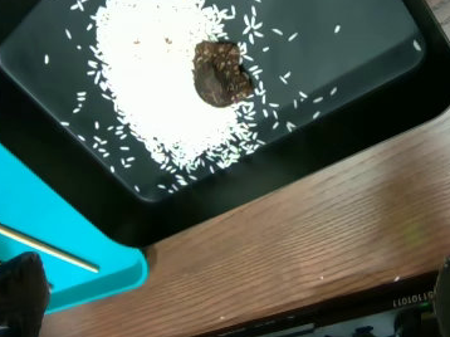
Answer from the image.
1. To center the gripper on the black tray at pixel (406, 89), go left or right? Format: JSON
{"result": "right"}
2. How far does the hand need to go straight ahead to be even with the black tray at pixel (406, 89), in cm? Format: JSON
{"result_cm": 15.1}
